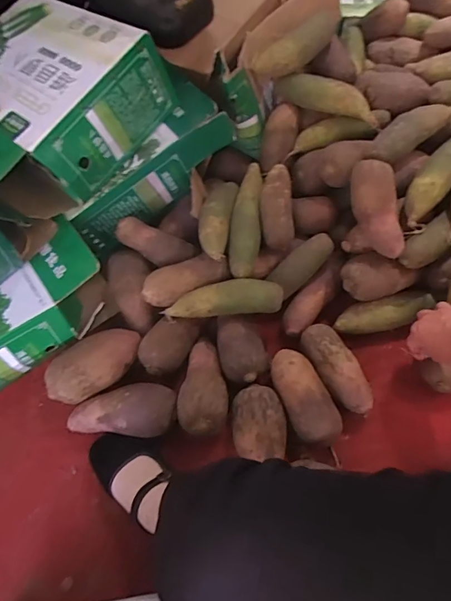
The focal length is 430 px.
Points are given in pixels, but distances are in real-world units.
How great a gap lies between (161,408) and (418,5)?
105.9 cm

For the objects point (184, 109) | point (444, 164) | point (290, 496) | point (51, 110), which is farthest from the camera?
point (184, 109)

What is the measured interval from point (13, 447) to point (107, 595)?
0.26 m

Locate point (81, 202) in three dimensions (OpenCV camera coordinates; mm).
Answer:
(-240, -164, 708)

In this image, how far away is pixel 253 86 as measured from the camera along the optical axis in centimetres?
81.6

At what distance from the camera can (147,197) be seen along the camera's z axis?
0.79 meters

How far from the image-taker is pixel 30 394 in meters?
0.74

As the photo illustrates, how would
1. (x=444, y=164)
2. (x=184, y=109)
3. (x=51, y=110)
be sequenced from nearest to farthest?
(x=51, y=110) → (x=444, y=164) → (x=184, y=109)

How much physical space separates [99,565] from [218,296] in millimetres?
434

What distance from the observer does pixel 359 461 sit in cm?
65.7

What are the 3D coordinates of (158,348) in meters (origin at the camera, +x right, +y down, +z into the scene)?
(-0.107, 0.077, 0.681)

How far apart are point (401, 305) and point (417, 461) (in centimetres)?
25.2

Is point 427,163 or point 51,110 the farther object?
point 427,163

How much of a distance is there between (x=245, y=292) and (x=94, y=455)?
34.9 centimetres

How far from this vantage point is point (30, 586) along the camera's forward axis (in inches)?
22.86

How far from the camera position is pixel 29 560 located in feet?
1.96

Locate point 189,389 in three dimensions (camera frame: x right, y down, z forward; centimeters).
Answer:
(-5.7, 13.8, 66.0)

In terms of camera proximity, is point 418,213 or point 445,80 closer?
point 418,213

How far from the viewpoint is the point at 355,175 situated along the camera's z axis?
706 mm

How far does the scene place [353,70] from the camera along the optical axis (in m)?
0.85

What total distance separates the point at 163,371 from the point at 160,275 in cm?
16.0

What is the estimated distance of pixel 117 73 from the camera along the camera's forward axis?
2.126 ft

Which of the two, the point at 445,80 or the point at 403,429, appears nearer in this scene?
the point at 403,429
